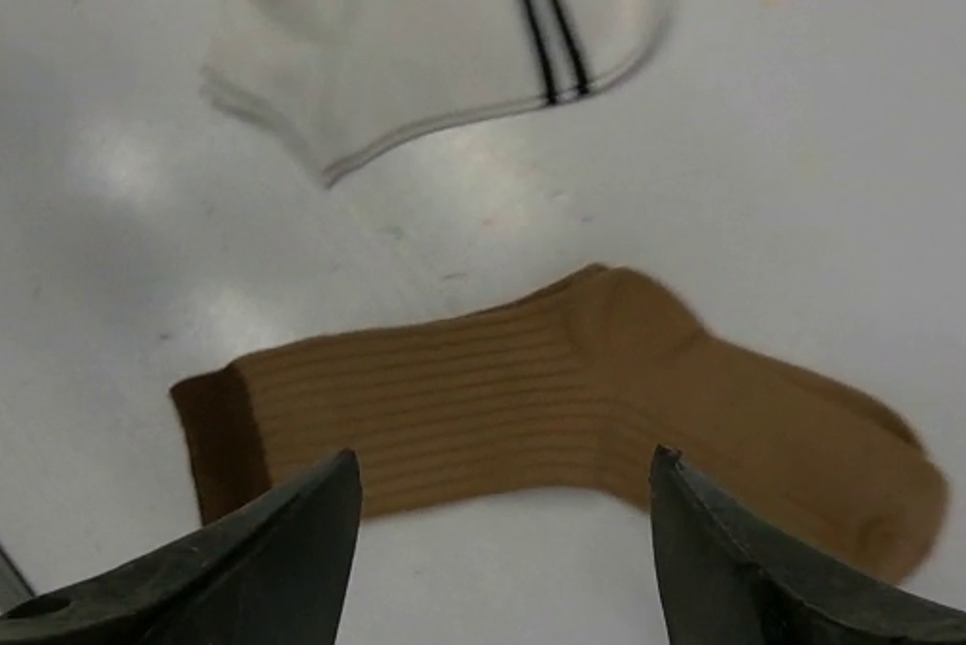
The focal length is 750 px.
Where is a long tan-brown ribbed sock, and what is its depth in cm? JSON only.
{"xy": [553, 389], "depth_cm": 30.4}
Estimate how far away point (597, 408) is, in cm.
30.3
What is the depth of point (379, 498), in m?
0.306
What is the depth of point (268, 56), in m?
0.313
